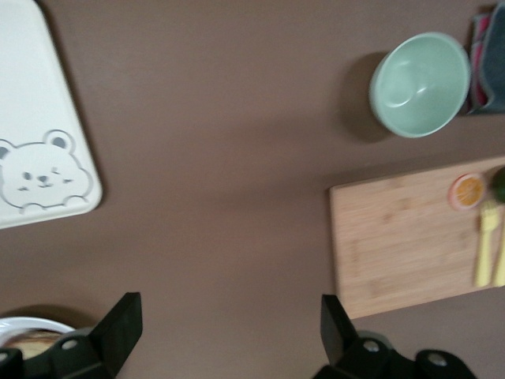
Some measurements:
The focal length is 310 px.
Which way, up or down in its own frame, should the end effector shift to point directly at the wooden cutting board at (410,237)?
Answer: Down
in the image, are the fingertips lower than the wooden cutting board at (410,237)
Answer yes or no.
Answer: Yes
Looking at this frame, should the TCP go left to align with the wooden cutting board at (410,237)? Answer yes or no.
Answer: No
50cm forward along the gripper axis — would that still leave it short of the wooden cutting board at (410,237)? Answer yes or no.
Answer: No
